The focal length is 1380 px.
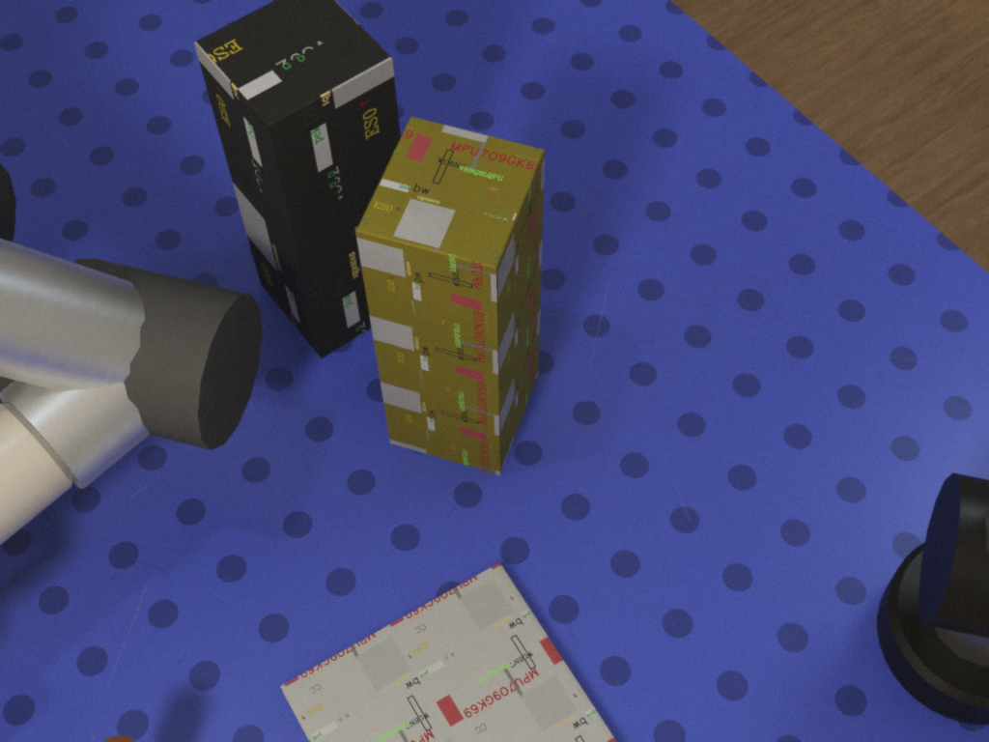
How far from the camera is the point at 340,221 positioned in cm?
76.3

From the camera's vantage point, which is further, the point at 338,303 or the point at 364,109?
the point at 338,303

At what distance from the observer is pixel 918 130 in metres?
2.10

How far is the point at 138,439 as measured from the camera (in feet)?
2.27

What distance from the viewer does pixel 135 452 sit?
822 millimetres

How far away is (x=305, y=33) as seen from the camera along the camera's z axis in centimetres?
70.0

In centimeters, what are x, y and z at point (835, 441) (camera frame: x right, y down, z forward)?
(20.3, 4.2, 82.0)

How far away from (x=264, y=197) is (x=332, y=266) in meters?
0.06

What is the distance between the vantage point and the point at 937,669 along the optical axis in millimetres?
711

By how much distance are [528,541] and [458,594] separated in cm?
5.5

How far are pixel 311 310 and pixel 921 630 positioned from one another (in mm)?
382

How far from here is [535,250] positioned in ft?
2.36

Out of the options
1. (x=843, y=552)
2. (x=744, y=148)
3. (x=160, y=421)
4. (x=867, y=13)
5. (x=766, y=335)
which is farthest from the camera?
(x=867, y=13)

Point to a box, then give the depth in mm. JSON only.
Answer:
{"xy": [455, 290], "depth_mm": 658}

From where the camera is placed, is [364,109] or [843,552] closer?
[364,109]

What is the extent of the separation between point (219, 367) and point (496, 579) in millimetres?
199

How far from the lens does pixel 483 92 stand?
966 millimetres

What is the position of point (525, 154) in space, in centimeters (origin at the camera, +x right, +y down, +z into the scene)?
(1.5, -10.4, 66.5)
